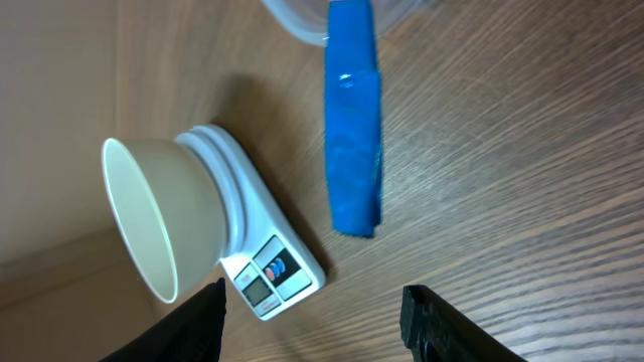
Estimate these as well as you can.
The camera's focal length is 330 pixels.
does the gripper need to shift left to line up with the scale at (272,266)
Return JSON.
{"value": true}
